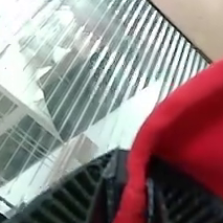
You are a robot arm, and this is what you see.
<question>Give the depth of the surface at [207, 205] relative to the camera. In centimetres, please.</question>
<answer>10.4 cm</answer>
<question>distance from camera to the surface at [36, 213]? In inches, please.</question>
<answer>4.1 in</answer>
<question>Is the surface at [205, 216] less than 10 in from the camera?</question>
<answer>yep</answer>
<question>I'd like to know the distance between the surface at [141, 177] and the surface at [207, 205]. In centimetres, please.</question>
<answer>2.3 cm</answer>
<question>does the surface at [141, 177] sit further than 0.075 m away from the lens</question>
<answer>yep</answer>
